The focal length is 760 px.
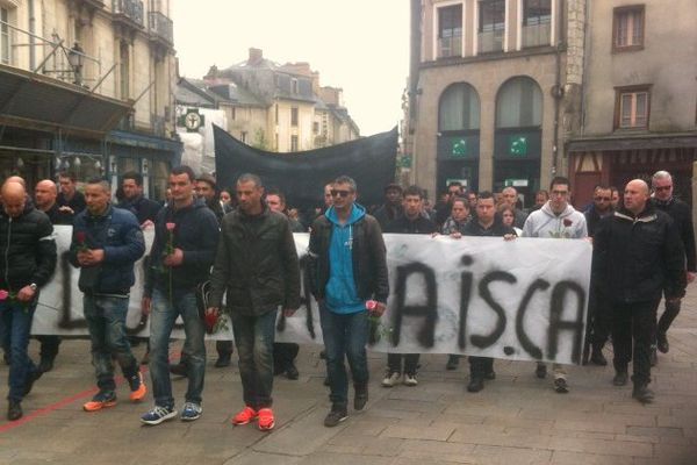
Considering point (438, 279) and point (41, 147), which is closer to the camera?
point (438, 279)

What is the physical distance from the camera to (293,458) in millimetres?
4848

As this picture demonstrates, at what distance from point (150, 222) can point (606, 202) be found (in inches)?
181

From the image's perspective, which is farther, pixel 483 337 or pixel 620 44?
pixel 620 44

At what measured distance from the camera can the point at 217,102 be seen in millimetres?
70875

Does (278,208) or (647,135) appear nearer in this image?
(278,208)

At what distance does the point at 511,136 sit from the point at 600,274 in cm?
2412

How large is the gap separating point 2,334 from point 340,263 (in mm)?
2664

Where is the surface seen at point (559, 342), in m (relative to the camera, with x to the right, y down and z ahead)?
(1.81, 0.94, 6.53)

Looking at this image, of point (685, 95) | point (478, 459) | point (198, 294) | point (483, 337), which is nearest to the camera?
point (478, 459)

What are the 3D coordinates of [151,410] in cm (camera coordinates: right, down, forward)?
(-145, 132, 562)

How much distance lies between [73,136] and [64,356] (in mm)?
12259

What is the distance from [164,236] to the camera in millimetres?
5574

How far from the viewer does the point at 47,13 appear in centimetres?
2041

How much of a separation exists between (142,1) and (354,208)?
80.4 feet

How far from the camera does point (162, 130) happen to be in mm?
29312

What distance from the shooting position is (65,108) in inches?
629

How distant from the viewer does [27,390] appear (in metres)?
6.10

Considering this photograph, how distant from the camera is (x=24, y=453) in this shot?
4973mm

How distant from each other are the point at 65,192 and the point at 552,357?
17.3 ft

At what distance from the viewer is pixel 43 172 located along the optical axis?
1686 cm

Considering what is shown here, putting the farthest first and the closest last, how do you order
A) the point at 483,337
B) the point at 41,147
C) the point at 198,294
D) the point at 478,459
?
the point at 41,147, the point at 483,337, the point at 198,294, the point at 478,459

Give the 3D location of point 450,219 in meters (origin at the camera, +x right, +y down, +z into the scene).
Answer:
(1.01, -0.13, 7.59)
